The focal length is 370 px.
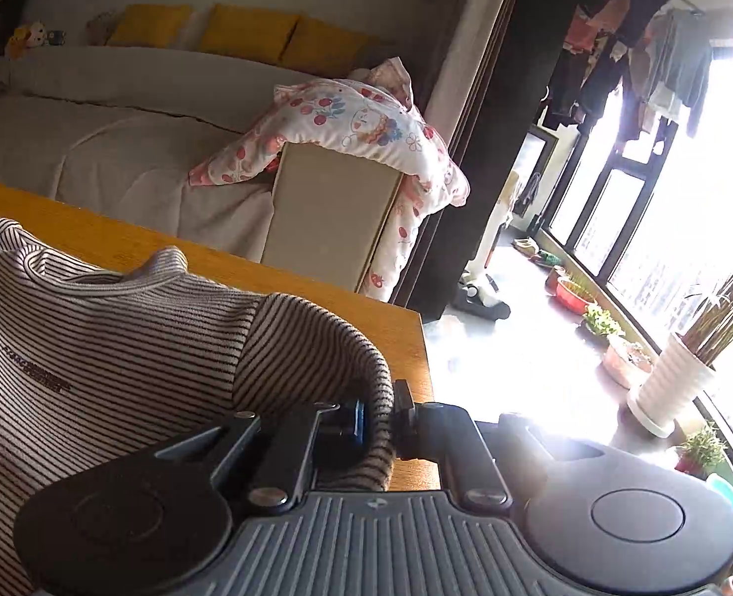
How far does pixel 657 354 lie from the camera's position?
164.6 centimetres

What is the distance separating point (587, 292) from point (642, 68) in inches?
64.71

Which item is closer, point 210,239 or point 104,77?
point 210,239

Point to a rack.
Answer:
(688, 5)

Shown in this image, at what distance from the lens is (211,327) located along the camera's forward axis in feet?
0.48

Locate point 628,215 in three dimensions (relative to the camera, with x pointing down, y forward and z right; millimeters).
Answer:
(-634, 2249, 1975)

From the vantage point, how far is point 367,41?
117.1 centimetres

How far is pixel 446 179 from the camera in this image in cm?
72.1

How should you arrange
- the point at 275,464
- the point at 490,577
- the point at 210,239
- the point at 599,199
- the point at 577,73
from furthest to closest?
the point at 599,199, the point at 577,73, the point at 210,239, the point at 275,464, the point at 490,577

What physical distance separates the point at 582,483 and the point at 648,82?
7.064 feet

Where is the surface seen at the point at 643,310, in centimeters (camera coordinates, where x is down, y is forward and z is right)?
(8.1, 197.9, 184.9)

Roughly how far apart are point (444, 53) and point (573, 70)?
1675 mm

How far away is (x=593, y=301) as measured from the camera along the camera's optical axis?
2281mm

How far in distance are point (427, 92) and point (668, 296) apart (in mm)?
1988

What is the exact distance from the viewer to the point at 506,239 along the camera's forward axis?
326.0 cm

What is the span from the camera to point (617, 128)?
2245 millimetres

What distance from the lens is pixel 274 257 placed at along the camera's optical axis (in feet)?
2.55
